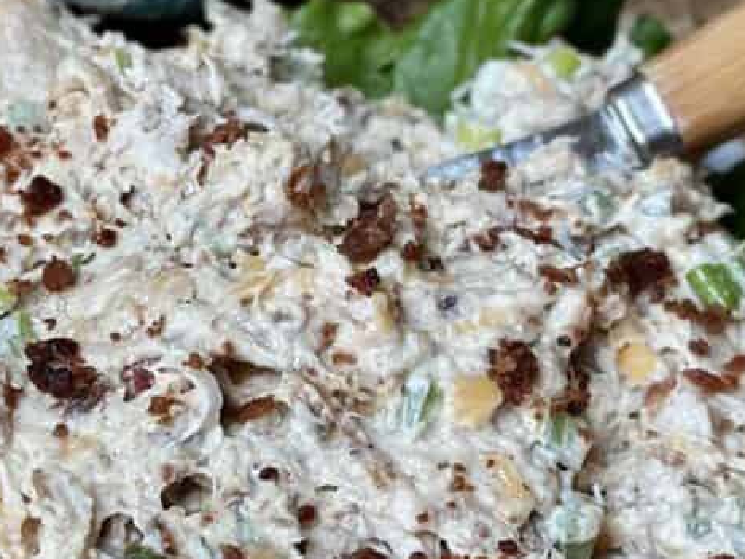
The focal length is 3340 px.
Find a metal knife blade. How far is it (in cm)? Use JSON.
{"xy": [591, 134], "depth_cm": 53.3}
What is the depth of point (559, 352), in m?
0.49
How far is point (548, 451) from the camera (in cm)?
47.9
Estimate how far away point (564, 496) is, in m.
0.48
